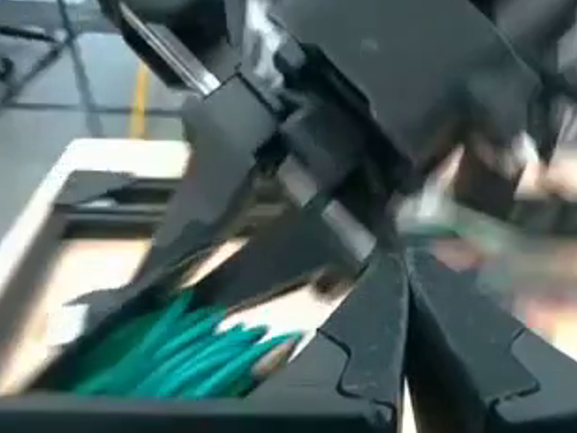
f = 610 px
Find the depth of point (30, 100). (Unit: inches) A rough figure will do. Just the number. 101
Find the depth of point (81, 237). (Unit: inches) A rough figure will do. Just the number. 20
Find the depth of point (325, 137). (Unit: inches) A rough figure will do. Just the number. 7
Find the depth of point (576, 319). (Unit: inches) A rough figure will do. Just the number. 18
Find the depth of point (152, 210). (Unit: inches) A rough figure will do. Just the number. 21
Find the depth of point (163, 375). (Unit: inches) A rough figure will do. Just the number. 6
